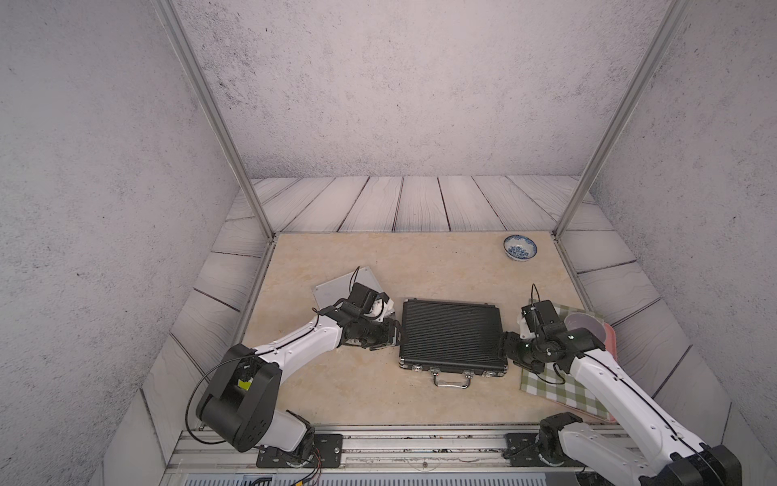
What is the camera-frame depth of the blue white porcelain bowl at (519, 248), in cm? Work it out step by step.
Physical size ≈ 12.0 cm
Edges: (504, 240), (534, 255)
Apparent size = √((534 - 504)² + (255 - 240)²) = 34 px
Focal length ≈ 310 px
Distance from the camera = focal length × physical size / apparent size = 310 × 12.0 / 34 = 109.4 cm
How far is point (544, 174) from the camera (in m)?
1.07
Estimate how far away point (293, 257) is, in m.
1.17
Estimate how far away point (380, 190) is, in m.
1.12
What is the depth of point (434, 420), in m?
0.80
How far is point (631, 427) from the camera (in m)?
0.46
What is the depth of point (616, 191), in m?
0.95
